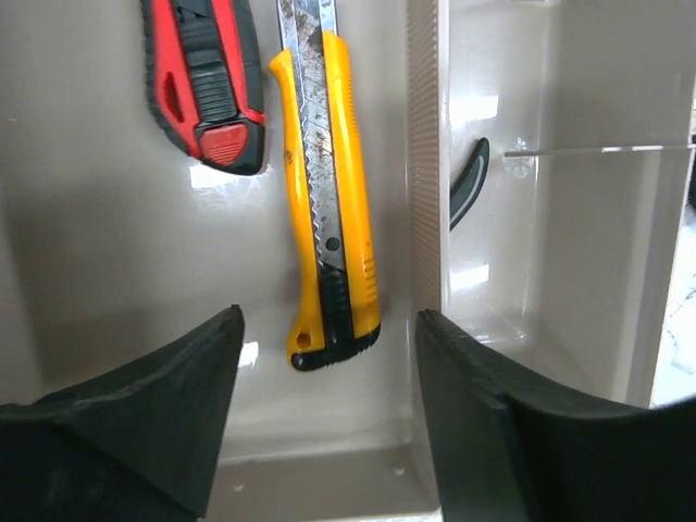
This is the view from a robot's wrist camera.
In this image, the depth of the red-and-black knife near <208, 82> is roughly fourteen centimetres.
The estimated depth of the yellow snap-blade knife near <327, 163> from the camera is sixteen centimetres.
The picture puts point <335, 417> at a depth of nineteen centimetres.
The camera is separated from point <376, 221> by seventeen centimetres.
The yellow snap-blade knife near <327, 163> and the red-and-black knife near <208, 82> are five centimetres apart.
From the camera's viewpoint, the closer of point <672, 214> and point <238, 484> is point <238, 484>.
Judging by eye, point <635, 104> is twenty-two centimetres from the camera.
